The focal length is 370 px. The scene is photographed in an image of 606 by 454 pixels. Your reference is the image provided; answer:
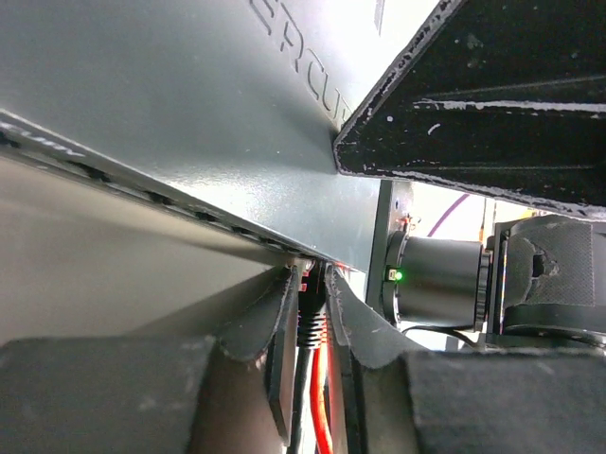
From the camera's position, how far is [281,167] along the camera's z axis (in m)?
0.095

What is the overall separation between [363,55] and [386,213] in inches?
4.96

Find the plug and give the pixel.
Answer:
(311, 320)

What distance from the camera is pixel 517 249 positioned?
0.720 feet

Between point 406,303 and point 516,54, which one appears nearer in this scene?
point 516,54

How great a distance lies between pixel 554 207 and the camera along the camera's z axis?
0.284 feet

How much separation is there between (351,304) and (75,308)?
0.065 metres

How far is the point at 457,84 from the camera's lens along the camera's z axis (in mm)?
93

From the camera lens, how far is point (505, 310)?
0.700 feet

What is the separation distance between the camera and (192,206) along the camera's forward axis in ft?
0.251

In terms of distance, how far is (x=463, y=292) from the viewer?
0.232 m

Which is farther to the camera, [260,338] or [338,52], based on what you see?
[338,52]

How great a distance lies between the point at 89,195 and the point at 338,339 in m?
0.057

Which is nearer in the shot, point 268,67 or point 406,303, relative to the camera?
point 268,67

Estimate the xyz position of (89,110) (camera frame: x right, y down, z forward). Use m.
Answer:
(-0.029, -0.016, 0.048)

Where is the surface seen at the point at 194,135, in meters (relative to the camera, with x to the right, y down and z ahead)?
(-0.021, -0.017, 0.068)

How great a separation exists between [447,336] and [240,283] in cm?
19.5

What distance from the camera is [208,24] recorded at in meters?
0.068
